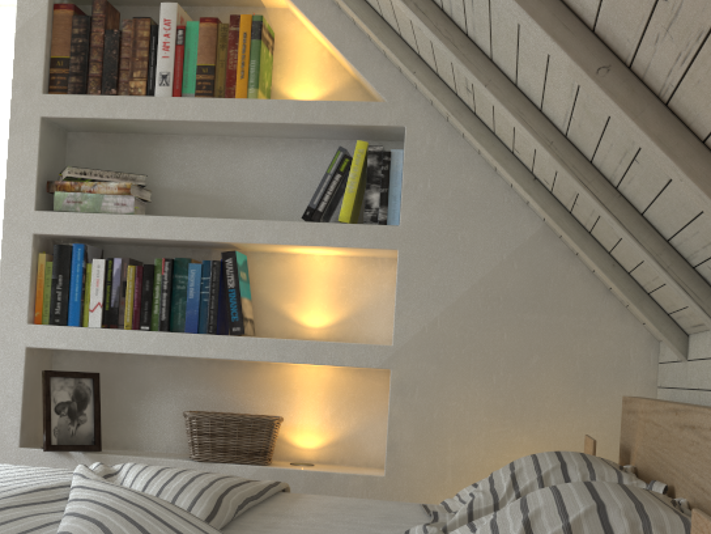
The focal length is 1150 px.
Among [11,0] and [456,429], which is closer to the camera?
[456,429]

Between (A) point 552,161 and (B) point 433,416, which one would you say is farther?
(B) point 433,416

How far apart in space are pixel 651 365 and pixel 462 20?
135cm

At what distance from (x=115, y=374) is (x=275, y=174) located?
757 millimetres

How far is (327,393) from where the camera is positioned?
3.29 metres

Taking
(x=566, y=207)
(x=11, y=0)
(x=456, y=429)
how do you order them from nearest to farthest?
(x=566, y=207) < (x=456, y=429) < (x=11, y=0)

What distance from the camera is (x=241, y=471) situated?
310 centimetres

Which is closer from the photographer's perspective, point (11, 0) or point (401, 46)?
point (401, 46)

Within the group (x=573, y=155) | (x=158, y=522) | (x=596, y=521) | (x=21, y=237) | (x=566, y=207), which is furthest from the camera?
(x=21, y=237)

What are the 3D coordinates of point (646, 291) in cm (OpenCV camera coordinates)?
(63, 5, 253)

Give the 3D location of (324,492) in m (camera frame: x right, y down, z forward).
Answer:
(-0.08, 0.61, 3.06)

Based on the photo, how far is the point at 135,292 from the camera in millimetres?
3223

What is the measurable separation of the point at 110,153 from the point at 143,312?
1.75ft

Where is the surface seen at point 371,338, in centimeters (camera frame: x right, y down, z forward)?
(5, 21, 329)

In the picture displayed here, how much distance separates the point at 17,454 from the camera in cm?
318

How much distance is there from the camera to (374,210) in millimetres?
3152

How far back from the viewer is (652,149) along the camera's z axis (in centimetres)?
140

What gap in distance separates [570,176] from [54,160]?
6.15 ft

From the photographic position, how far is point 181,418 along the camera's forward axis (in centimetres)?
334

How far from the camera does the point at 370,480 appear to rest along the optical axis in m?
3.05

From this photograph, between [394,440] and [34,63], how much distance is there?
147cm

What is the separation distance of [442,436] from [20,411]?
1.19 m

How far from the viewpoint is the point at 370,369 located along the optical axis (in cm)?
328
